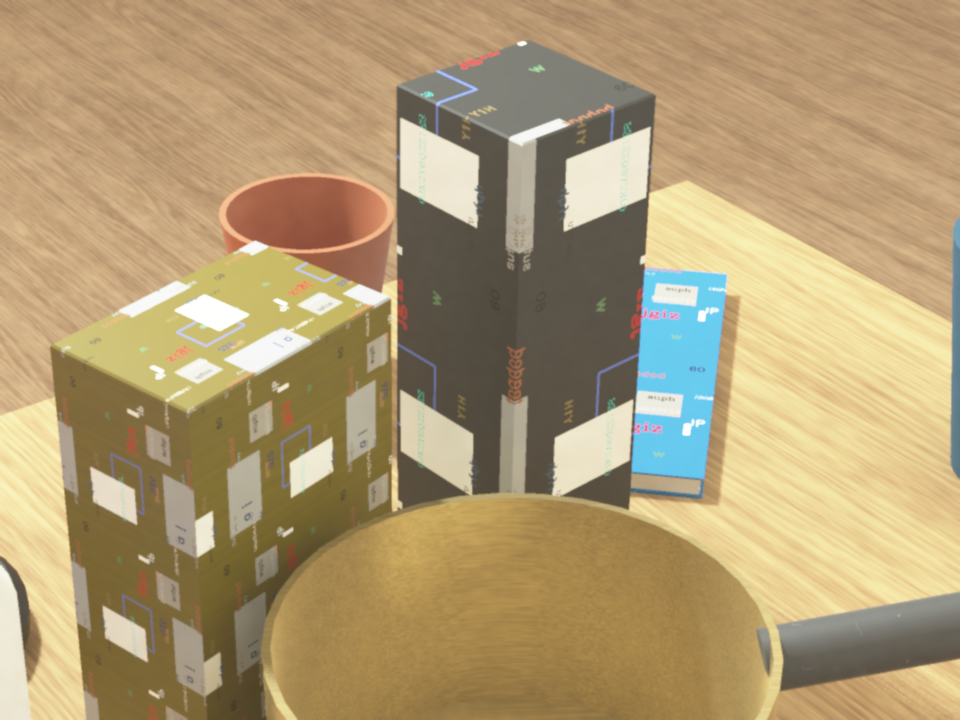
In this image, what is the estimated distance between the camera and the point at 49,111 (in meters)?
3.510

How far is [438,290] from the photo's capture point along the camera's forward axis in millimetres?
825

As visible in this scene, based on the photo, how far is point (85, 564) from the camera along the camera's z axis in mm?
769

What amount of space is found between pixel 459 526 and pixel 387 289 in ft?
1.115

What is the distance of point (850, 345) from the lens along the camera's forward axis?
3.509ft

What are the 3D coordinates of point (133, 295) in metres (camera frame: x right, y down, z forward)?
(-0.476, -0.089, 2.996)

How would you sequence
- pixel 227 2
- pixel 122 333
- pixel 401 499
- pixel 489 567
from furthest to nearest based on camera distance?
pixel 227 2
pixel 401 499
pixel 489 567
pixel 122 333

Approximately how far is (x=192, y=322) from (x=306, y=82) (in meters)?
2.925

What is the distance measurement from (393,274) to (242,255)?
2.278 m

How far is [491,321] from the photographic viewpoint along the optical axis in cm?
80.7

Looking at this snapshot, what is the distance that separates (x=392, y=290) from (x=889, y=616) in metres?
0.448

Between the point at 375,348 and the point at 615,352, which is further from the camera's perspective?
the point at 615,352

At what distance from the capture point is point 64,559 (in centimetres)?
90.6

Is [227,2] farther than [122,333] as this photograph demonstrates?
Yes

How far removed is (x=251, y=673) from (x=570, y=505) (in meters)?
0.128

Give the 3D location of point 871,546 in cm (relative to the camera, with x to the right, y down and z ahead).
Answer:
(16.6, 7.9, 92.5)

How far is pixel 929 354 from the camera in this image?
3.489 ft

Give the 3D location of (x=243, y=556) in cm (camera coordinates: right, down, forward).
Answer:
(-8.1, 6.7, 74.4)

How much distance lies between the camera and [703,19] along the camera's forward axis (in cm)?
389.8

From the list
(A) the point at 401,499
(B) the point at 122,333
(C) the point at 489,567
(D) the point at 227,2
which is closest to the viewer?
(B) the point at 122,333

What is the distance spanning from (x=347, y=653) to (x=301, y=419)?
95 mm

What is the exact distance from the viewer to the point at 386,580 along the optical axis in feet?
2.569

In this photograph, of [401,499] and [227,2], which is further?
[227,2]
